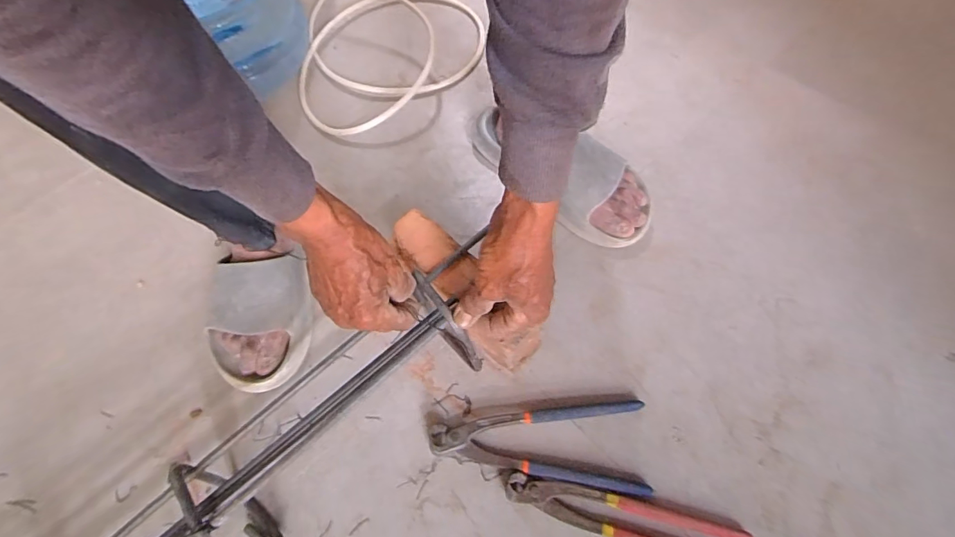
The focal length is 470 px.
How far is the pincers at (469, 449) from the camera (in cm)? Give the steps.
Edge pixels: (428, 411), (633, 411)
Actual size ≈ 21.0 cm
Size in pixels = 633 − 428 = 205 px
Distance = focal length × actual size ÷ size in pixels = 470 × 21.0 ÷ 205 = 48.1 cm
